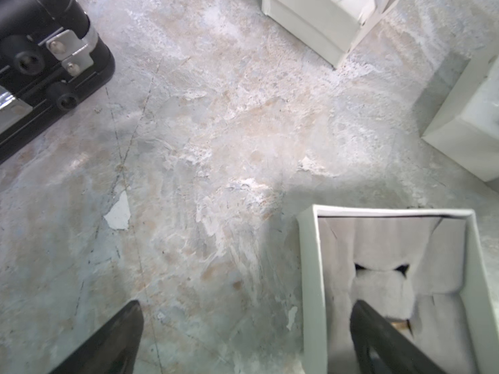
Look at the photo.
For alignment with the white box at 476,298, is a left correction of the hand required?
no
